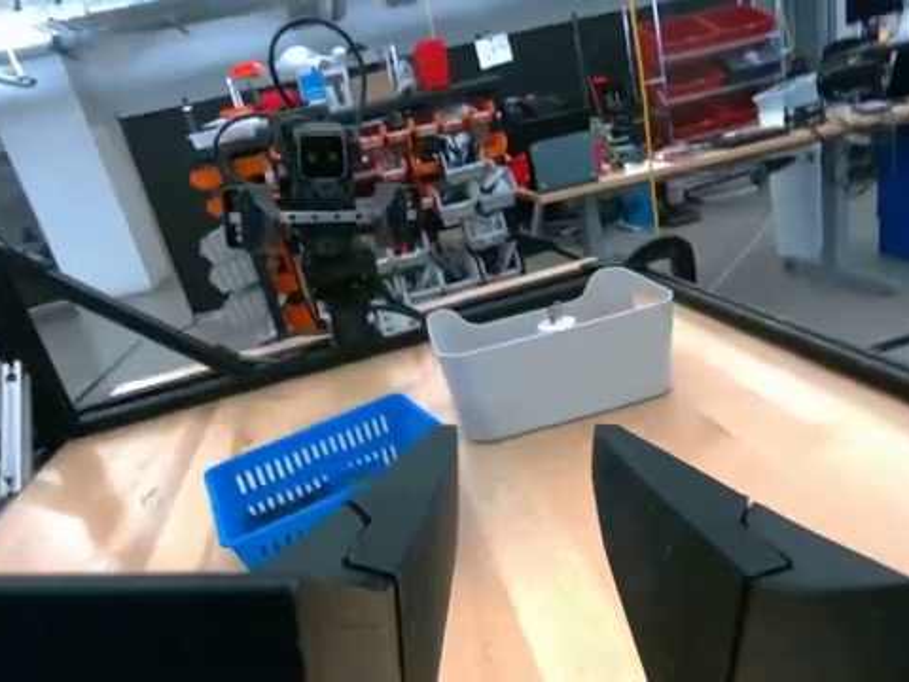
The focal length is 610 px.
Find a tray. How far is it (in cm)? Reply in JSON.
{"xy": [531, 379], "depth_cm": 47.3}
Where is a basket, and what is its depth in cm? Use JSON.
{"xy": [286, 482], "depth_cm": 44.9}
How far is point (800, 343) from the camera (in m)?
0.511
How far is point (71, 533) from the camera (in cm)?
50.8
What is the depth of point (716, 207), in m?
5.080
